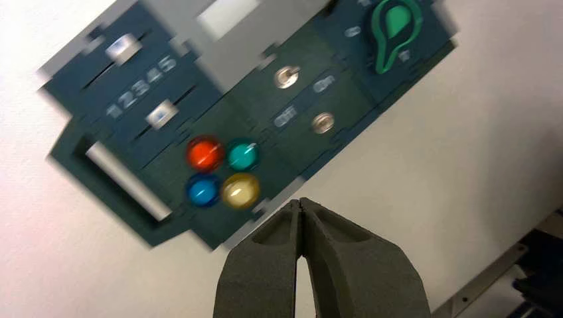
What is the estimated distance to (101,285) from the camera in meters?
0.289

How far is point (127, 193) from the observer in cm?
26.3

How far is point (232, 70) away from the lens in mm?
248

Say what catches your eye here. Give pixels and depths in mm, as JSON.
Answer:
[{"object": "top switch", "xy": [287, 76], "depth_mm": 255}]

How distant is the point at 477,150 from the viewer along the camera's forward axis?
0.388 meters

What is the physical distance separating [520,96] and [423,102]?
144 mm

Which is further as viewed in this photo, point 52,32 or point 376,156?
point 376,156

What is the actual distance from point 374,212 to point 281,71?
0.741 ft

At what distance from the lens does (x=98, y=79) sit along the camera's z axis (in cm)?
23.3

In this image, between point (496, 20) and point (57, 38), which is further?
point (496, 20)

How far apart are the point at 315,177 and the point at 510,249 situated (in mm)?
349

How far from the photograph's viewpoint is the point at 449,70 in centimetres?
36.3

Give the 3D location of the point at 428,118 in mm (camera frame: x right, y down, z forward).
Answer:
(191, -55, 369)

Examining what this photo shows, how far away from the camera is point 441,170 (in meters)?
0.384

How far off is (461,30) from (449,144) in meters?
0.143

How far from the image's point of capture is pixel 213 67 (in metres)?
0.245

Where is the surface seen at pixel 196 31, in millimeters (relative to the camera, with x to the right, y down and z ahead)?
(-70, -108, 239)

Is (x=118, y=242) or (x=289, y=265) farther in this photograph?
(x=118, y=242)
